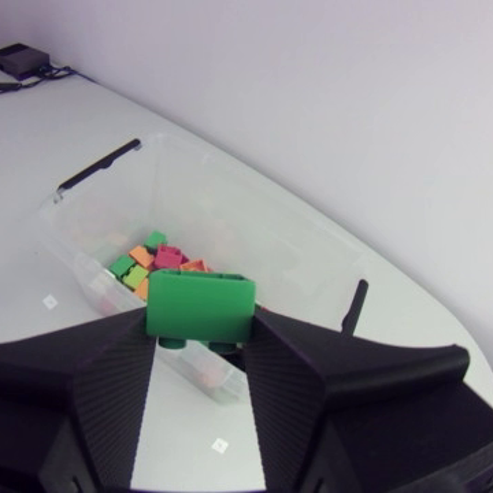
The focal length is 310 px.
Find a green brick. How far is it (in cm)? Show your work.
Pixel: (201, 301)
Opposite edges: (148, 303), (254, 310)
Apparent span = sqrt((254 - 148)^2 + (310 - 303)^2) = 106 px
True span: about 3.0 cm
Depth = focal length * true span / apparent span = 310 * 3.0 / 106 = 8.8 cm
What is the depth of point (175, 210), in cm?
40.0
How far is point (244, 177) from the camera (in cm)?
32.5
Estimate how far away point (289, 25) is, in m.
0.424
